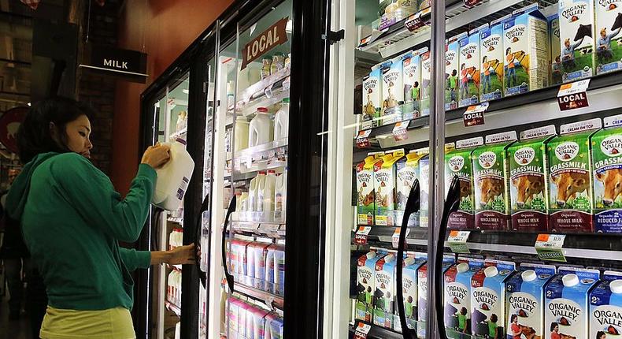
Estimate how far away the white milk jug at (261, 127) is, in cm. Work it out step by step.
Endpoints: (259, 107), (259, 145)
Physical span ≈ 23.0 cm
Span in the image = 145 − 107 = 38 px
Focal length ≈ 530 px
Depth = focal length × physical span ÷ span in the image = 530 × 23.0 ÷ 38 = 320.8 cm
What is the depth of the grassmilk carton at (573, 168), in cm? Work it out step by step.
Endpoints: (576, 121), (567, 233)
Physical span ≈ 30.5 cm
Span in the image = √((576 − 567)² + (233 − 121)²) = 112 px
Depth = focal length × physical span ÷ span in the image = 530 × 30.5 ÷ 112 = 144.3 cm
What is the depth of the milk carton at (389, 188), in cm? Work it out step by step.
Endpoints: (390, 152), (380, 225)
Physical span ≈ 29.0 cm
Span in the image = √((390 − 380)² + (225 − 152)²) = 74 px
Depth = focal length × physical span ÷ span in the image = 530 × 29.0 ÷ 74 = 207.7 cm
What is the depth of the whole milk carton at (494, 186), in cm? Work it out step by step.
Endpoints: (496, 133), (486, 230)
Physical span ≈ 30.1 cm
Span in the image = √((496 − 486)² + (230 − 133)²) = 98 px
Depth = focal length × physical span ÷ span in the image = 530 × 30.1 ÷ 98 = 162.8 cm
